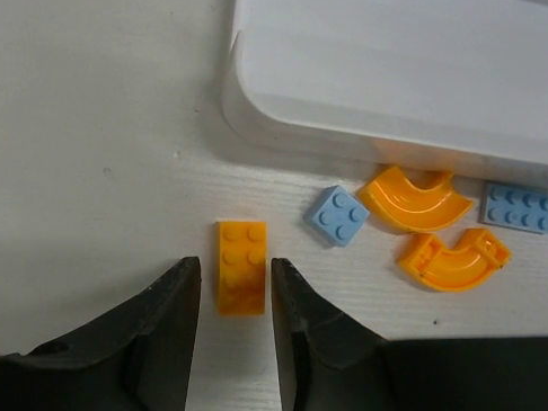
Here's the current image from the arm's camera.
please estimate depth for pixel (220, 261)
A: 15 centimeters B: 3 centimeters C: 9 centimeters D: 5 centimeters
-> A
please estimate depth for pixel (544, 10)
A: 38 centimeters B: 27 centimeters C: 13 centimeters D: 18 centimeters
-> D
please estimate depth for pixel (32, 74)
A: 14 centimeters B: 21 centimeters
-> A
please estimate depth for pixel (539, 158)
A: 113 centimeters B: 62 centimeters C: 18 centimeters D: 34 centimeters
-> C
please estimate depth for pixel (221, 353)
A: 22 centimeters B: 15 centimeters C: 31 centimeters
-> B
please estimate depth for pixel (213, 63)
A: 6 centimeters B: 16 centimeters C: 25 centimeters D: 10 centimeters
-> B
